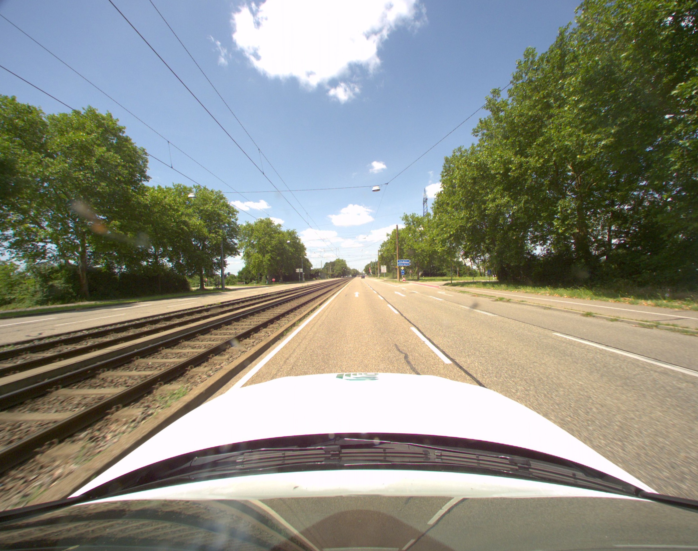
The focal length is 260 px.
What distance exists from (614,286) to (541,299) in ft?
20.7

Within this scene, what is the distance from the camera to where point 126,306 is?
19.2 metres

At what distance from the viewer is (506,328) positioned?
727 centimetres

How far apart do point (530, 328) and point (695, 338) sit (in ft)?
10.8

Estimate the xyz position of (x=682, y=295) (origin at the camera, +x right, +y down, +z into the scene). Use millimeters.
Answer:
(14368, 928, 11426)

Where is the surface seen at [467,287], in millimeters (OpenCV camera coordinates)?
(11123, 1340, 25657)

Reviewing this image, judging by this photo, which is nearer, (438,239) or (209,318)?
(209,318)

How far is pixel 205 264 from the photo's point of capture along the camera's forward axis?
39814 mm

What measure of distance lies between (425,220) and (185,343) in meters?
58.7

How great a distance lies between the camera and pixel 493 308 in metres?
11.6

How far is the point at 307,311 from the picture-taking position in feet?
33.8

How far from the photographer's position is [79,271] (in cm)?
2612

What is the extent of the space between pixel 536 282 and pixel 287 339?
2690 cm

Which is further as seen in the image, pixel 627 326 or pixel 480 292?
pixel 480 292

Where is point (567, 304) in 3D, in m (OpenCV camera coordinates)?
(9.41, 1.33, 11.52)

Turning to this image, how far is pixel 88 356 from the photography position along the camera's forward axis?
16.7 feet

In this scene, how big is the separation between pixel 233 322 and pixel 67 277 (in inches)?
1105

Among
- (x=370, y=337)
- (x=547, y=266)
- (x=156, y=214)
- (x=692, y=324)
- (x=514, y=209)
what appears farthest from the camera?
(x=156, y=214)

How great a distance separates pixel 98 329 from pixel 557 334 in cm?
1335

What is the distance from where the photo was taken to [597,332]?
262 inches

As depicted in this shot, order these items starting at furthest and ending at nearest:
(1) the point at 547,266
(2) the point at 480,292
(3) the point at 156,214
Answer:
1. (3) the point at 156,214
2. (1) the point at 547,266
3. (2) the point at 480,292

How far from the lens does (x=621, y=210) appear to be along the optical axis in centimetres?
2054
